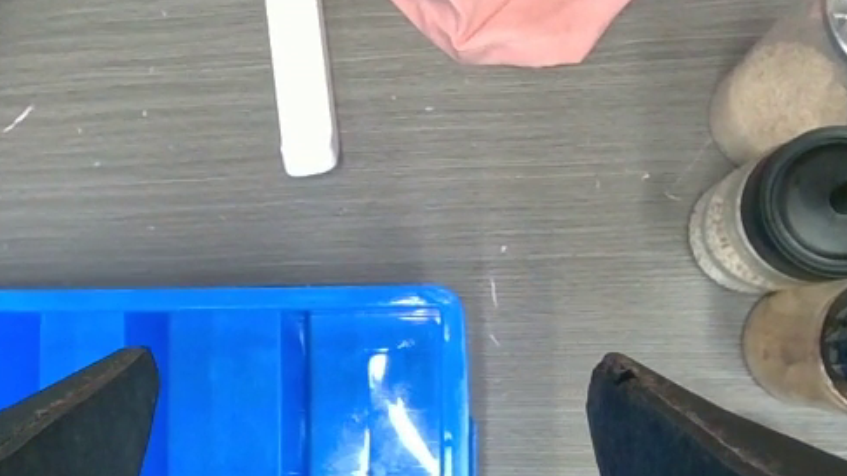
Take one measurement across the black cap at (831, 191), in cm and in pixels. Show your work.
Physical span ≈ 6.0 cm
Opposite edges: (831, 128), (831, 278)
Span in pixels = 278 - 128 = 150 px
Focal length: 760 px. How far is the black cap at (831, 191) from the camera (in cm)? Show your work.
Depth = focal length · physical span / span in pixels = 760 · 6.0 / 150 = 30.4 cm
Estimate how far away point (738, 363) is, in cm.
40.3
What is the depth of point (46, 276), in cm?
46.0
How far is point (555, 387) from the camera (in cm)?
41.5
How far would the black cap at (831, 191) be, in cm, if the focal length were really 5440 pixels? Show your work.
Depth = focal length · physical span / span in pixels = 5440 · 6.0 / 150 = 217.6 cm
